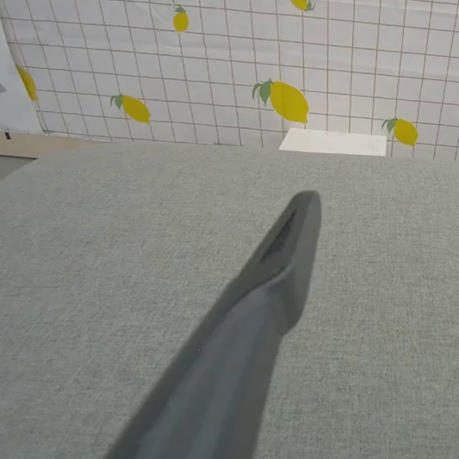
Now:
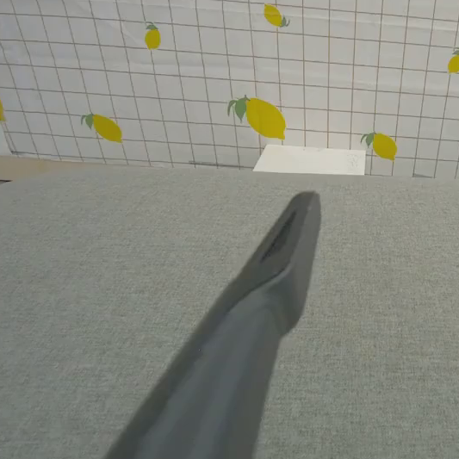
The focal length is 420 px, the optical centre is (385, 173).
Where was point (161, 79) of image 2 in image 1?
[188, 62]
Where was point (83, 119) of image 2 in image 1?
[113, 99]
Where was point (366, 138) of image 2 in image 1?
[387, 123]
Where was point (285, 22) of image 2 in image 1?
[310, 6]
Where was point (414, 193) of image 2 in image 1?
[441, 173]
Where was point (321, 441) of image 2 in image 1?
[358, 397]
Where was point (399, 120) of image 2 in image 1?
[420, 106]
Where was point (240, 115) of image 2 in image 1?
[264, 99]
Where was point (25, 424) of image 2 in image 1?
[79, 373]
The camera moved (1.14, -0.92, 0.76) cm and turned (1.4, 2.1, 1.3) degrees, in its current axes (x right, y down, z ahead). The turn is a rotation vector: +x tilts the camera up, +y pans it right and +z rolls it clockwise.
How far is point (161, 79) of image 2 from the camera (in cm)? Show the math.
Same point in image 1: (188, 62)
Lens distortion: small
Corrected for the turn = (188, 62) rotated by (-1.4, -2.1, -1.3) degrees = (168, 76)
Shift in x = 168 - 161 = 7 px, too small to triangulate
Estimated depth ≈ 83.2 cm
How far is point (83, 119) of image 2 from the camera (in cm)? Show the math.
Same point in image 1: (113, 99)
Lens distortion: small
Corrected for the turn = (113, 99) rotated by (-1.4, -2.1, -1.3) degrees = (90, 114)
Shift in x = 90 - 83 = 7 px, too small to triangulate
Estimated depth ≈ 86.9 cm
